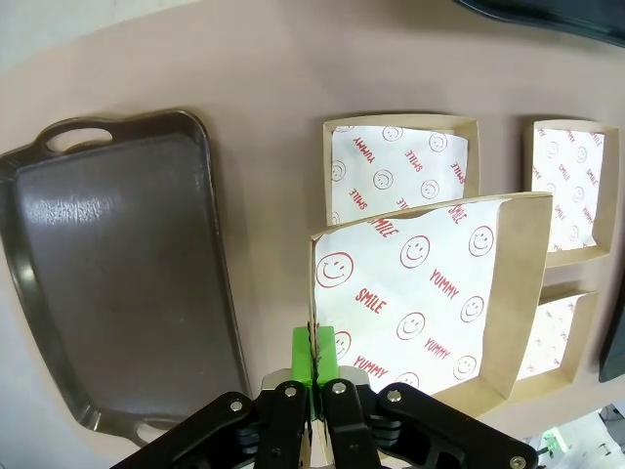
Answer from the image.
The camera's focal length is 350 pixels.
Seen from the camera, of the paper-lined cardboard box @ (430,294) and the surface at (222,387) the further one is the surface at (222,387).
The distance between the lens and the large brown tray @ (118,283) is 336 millimeters.
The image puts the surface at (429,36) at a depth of 268 millimeters.
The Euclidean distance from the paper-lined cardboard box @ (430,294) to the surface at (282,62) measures 226 millimeters.
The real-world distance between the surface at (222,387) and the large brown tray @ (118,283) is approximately 165 millimeters.
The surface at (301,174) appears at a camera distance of 307 millimeters.
